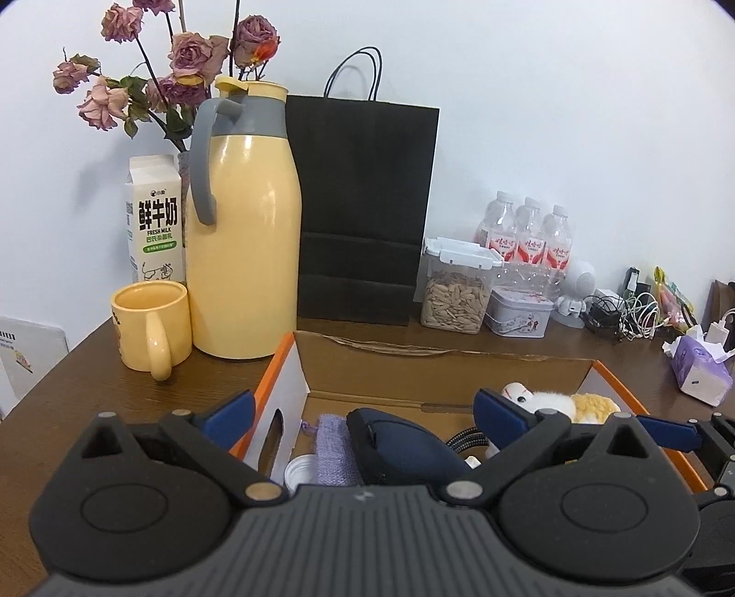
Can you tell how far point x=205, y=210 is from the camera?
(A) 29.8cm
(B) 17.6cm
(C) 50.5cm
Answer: A
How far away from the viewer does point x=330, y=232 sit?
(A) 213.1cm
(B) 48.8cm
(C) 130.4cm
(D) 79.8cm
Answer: B
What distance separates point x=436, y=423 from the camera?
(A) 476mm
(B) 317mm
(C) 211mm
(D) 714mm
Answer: B
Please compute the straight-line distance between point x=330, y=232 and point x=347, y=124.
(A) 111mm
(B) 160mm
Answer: B
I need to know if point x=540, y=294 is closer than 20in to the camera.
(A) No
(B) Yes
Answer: A
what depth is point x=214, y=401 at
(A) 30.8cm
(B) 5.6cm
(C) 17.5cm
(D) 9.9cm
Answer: A
